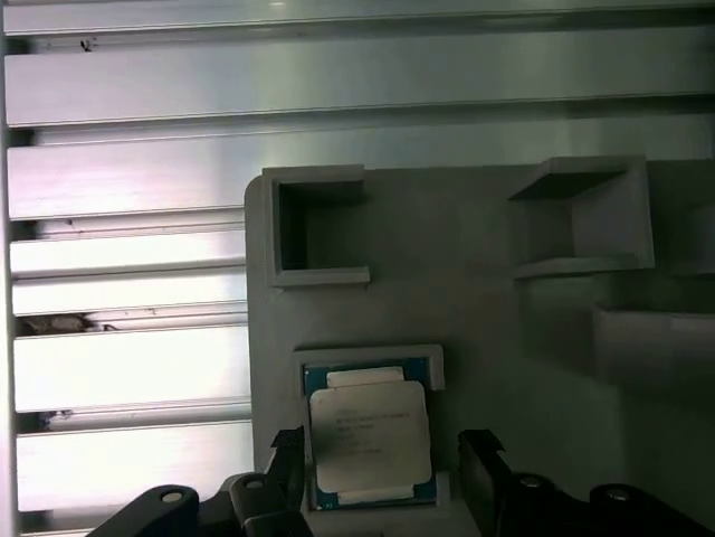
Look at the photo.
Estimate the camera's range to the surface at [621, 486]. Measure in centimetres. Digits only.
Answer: 10.0
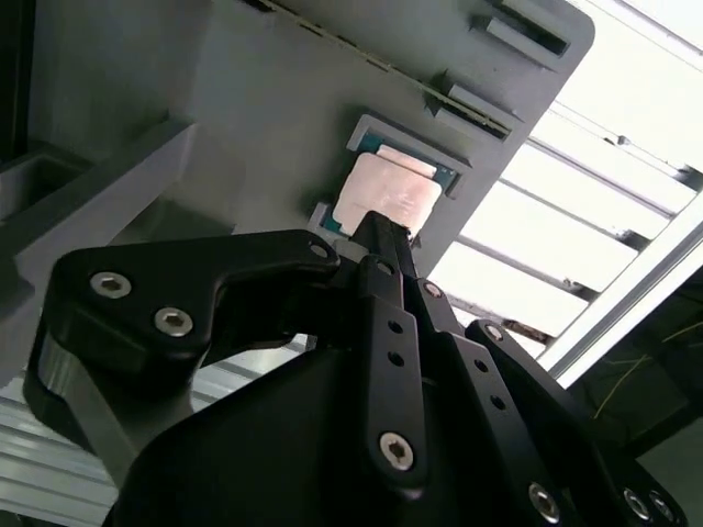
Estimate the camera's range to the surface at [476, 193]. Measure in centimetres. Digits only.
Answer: 21.8
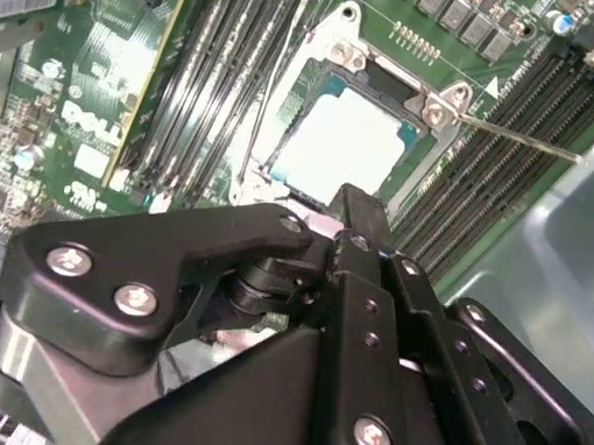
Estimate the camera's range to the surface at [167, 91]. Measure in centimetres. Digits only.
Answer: 19.8
